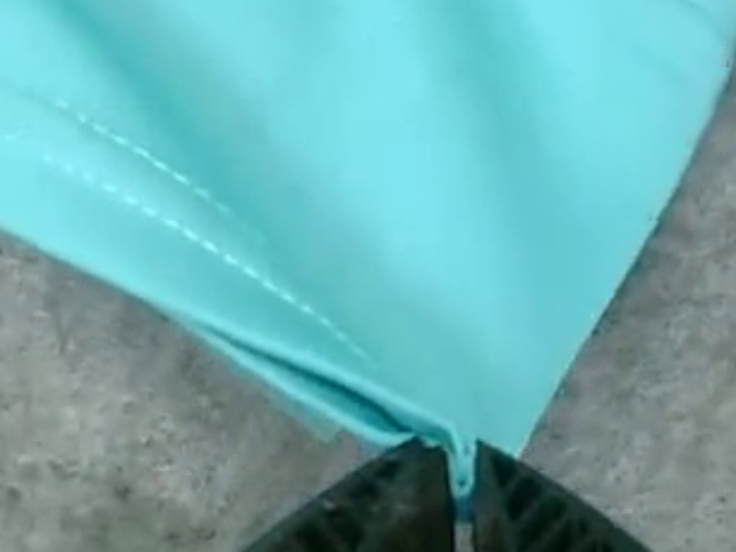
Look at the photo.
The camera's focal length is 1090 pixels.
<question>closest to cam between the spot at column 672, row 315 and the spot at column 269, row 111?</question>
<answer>spot at column 269, row 111</answer>
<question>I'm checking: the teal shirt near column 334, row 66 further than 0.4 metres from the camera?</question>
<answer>no</answer>
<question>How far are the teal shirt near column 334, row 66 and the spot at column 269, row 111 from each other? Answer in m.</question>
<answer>0.014</answer>
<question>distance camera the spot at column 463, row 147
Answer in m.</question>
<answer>0.192</answer>
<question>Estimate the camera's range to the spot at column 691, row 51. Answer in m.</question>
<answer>0.200</answer>
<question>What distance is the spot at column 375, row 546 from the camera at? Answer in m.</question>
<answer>0.113</answer>
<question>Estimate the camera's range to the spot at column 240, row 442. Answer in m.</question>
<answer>0.207</answer>
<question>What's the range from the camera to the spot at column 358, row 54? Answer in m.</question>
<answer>0.189</answer>
